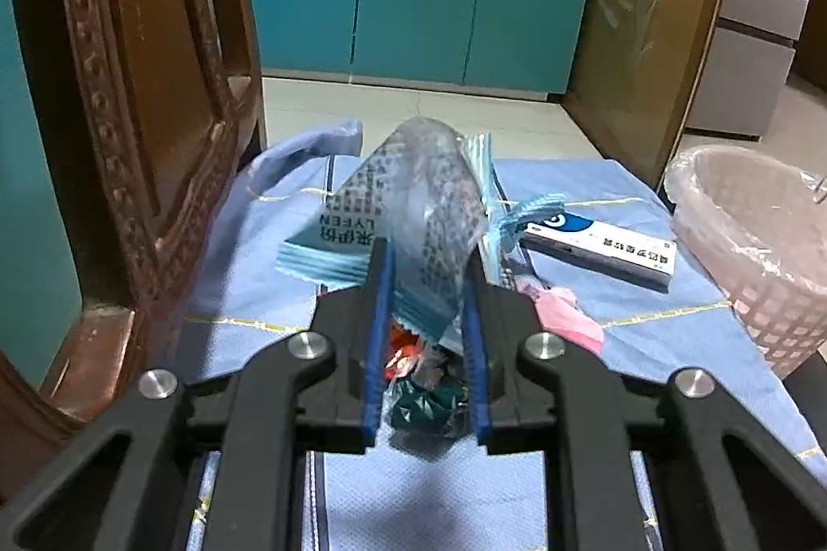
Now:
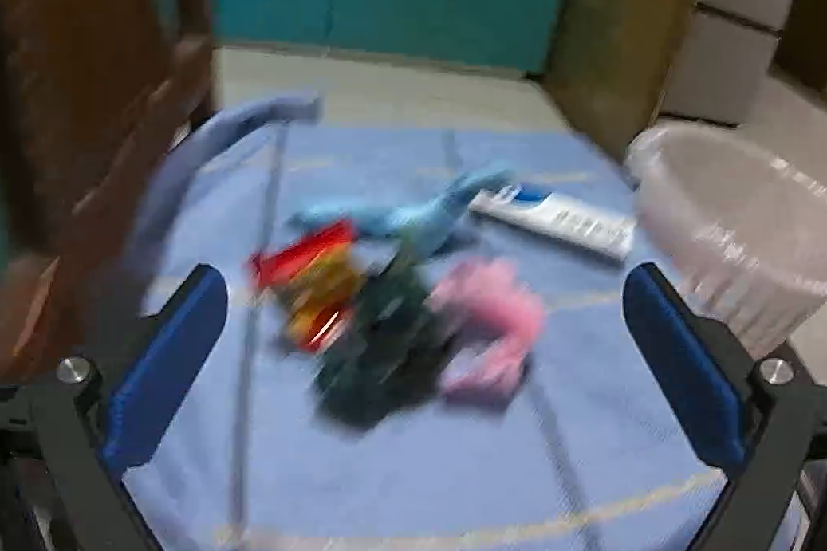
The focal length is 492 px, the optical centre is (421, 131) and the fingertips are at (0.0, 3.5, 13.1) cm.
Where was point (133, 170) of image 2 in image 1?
[200, 207]
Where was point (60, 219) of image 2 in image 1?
[141, 259]
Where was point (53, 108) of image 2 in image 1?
[130, 146]
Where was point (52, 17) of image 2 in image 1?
[123, 56]
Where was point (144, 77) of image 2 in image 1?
[198, 112]
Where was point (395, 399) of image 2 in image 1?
[464, 427]
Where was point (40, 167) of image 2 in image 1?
[122, 207]
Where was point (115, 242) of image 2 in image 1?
[186, 279]
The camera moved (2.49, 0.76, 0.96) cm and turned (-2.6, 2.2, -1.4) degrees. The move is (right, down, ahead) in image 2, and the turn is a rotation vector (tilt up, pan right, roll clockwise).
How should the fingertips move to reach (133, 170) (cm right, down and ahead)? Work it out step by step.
Same point in image 1: (200, 207)
Lens distortion: too large to triangulate
Depth by eye ≈ 24.2 cm
Right of the camera ≈ -16.2 cm
Down from the camera ≈ 2.2 cm
From the fingertips = (right, down, depth) − fingertips = (-16.2, 2.2, 24.2) − (0.0, 3.5, 13.1) = (-16.2, -1.3, 11.1) cm
Between the fingers? no
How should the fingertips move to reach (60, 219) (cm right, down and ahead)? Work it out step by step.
Same point in image 1: (141, 259)
Lens distortion: too large to triangulate
Depth by eye ≈ 16.4 cm
Right of the camera ≈ -15.3 cm
Down from the camera ≈ 3.7 cm
From the fingertips = (right, down, depth) − fingertips = (-15.3, 3.7, 16.4) − (0.0, 3.5, 13.1) = (-15.3, 0.2, 3.3) cm
Between the fingers? no
